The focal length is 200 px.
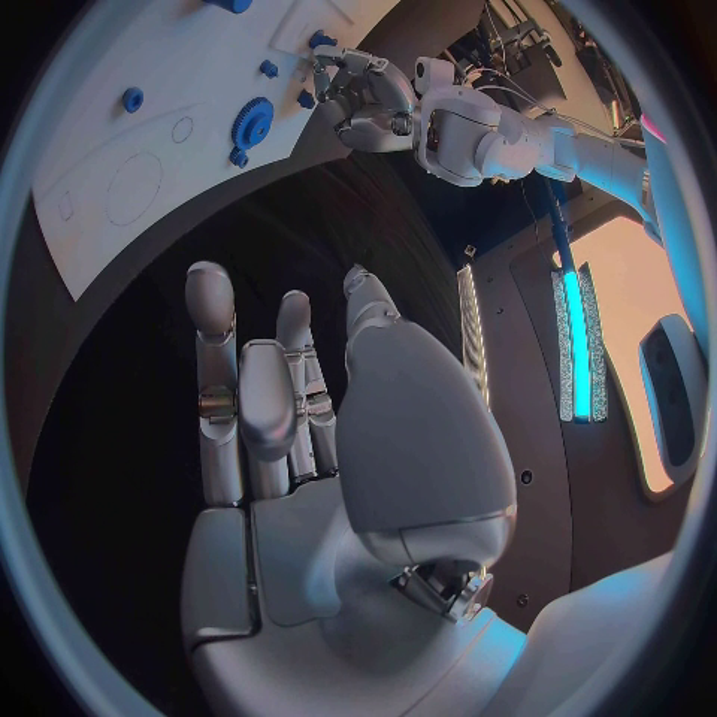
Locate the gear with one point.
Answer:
(251, 121)

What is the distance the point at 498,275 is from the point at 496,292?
25.9 centimetres

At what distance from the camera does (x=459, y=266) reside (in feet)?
8.14

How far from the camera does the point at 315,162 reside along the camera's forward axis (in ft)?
1.58

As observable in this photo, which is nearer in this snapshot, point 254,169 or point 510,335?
point 254,169

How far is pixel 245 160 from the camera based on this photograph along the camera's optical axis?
197 mm

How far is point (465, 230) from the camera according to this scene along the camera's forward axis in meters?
2.27

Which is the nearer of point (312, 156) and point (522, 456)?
point (312, 156)

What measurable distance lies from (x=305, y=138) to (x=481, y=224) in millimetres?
2804

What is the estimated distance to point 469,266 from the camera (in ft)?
7.80

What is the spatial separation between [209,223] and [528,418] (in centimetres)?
169.0

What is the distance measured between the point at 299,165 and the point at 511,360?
1.75 meters

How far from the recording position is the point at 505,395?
1244 millimetres

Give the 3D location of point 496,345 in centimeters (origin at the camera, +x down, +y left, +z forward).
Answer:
(-8.9, -127.8, 151.4)

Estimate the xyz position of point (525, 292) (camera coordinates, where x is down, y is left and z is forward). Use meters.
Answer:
(-0.519, -1.682, 1.493)

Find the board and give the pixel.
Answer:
(179, 135)

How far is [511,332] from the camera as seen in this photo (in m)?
1.44

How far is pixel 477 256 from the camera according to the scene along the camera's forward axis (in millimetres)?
2362

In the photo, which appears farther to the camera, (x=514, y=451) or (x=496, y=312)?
(x=496, y=312)
